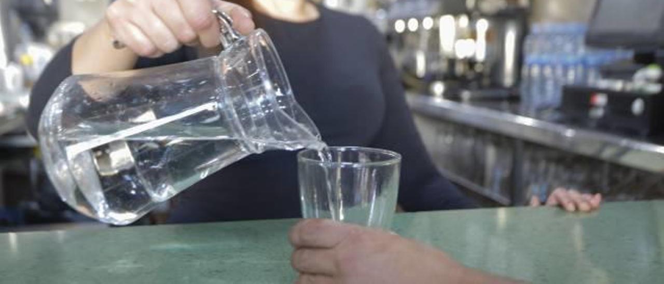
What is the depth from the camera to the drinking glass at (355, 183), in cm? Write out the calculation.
Edges: (299, 187), (398, 187)
Real span across the view: about 7.6 cm
Span in pixels = 398 - 299 = 99 px
Focal length: about 660 px
Distance from the camera = focal length * real span / span in pixels = 660 * 7.6 / 99 = 50.7 cm
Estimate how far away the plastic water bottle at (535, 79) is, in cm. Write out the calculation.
Edges: (537, 55), (532, 111)
Real span across the view: about 22.0 cm
Span in pixels = sqrt((537 - 532)^2 + (111 - 55)^2) = 56 px
Distance from the camera = focal length * real span / span in pixels = 660 * 22.0 / 56 = 259.3 cm
